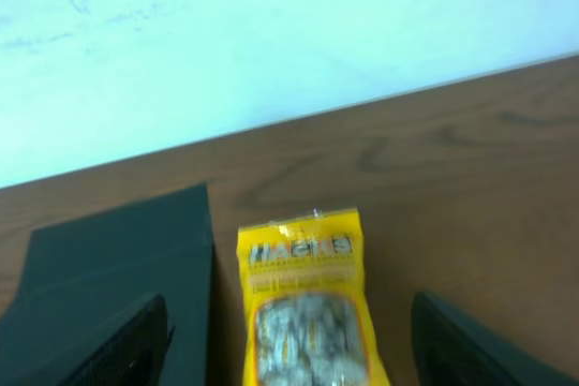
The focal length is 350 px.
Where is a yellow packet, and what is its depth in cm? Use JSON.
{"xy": [312, 349], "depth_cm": 24.7}
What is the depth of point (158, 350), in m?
0.091
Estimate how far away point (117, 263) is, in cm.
34.1
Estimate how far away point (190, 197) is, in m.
0.380
